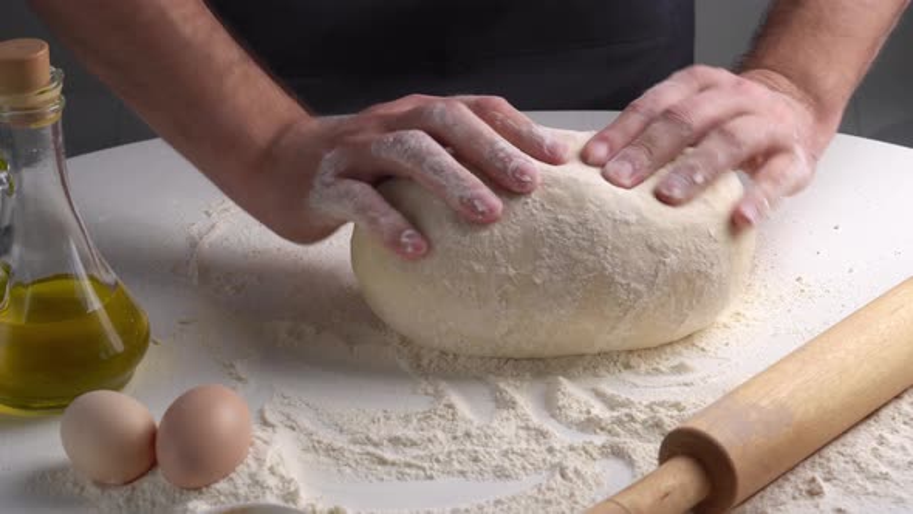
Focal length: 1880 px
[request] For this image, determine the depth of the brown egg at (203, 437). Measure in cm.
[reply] 101.6
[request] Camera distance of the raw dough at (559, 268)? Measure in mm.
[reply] 1121
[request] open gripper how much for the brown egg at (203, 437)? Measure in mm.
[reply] 48
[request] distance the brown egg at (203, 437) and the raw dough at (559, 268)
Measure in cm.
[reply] 24.2
